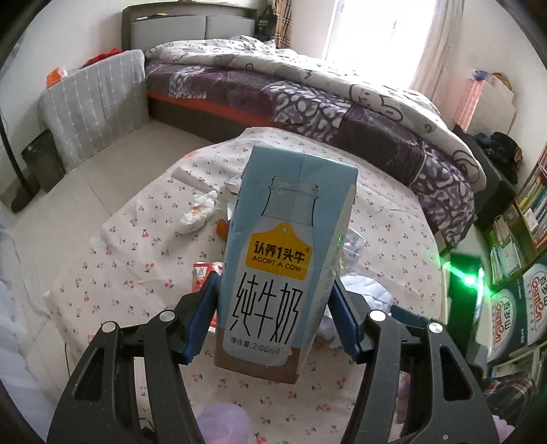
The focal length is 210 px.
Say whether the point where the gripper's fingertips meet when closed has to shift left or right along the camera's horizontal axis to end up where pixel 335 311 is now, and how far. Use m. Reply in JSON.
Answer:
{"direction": "right", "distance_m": 0.029}

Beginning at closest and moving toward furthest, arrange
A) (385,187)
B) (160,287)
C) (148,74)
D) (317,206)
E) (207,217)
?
(317,206) < (160,287) < (207,217) < (385,187) < (148,74)

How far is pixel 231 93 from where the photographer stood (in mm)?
676

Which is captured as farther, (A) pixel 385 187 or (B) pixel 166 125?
(B) pixel 166 125

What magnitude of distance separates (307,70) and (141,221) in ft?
2.556

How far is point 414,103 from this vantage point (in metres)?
0.962

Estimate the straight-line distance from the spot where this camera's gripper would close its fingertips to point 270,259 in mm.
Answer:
48

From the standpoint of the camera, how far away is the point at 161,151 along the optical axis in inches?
35.19

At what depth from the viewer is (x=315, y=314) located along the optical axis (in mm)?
86

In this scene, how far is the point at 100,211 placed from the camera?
0.619 metres

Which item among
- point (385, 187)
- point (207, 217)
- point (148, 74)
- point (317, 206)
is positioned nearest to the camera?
point (317, 206)

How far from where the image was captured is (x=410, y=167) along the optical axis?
50.1cm

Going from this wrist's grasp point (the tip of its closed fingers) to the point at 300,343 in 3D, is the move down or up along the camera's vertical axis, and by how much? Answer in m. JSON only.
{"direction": "down", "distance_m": 0.020}

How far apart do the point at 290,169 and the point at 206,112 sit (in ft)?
3.042

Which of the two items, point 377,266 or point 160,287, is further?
point 377,266

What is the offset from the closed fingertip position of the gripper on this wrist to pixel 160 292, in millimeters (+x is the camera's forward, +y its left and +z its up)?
(118, 156, -60)

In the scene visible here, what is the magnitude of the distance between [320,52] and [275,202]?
2848 millimetres

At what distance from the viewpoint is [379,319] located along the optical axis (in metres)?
0.067

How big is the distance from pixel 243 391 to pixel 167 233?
259mm

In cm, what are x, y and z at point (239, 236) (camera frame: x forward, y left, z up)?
(8.8, 1.5, -0.5)

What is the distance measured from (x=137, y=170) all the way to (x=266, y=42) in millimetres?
2013

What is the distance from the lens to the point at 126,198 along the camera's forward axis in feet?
2.226

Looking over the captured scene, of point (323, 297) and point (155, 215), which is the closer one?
point (323, 297)

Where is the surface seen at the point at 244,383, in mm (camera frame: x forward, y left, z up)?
(195, 34, -190)

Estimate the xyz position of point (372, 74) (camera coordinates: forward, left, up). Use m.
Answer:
(1.840, -1.181, 1.773)

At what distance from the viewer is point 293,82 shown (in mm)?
682

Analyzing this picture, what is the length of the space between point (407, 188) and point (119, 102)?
55.33 inches
